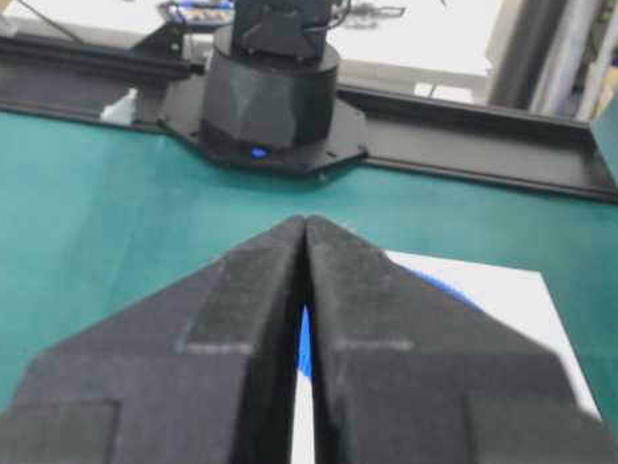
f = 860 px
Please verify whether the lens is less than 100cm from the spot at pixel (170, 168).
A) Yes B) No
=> A
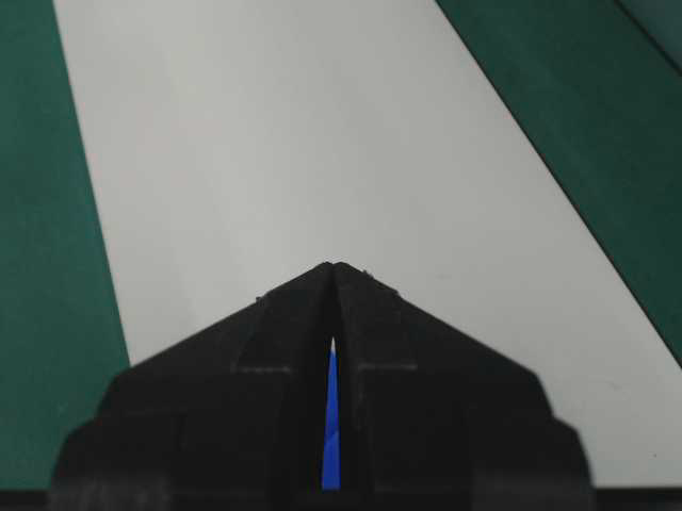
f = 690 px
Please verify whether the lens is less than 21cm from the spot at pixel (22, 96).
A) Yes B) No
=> B
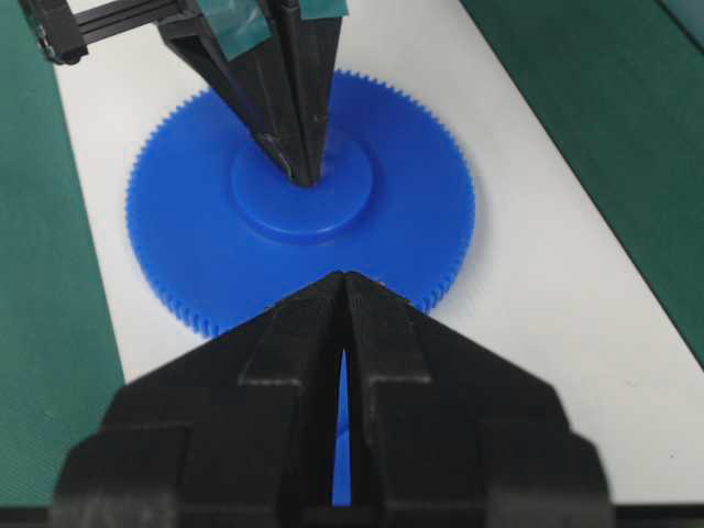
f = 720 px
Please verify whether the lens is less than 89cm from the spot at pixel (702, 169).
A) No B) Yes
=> B
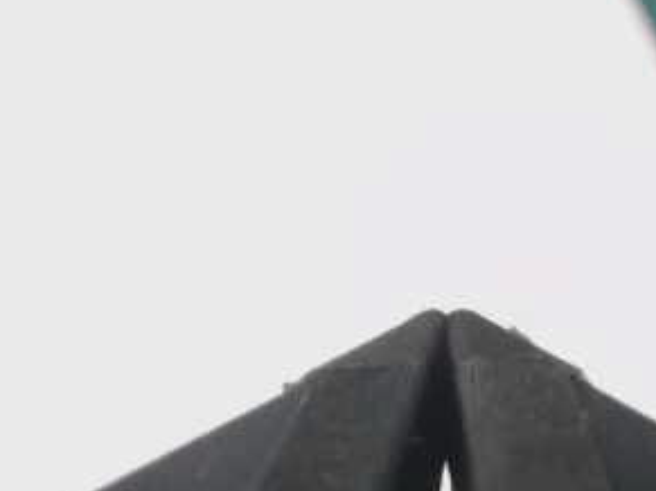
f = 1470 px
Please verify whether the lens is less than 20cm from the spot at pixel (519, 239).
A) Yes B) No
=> B
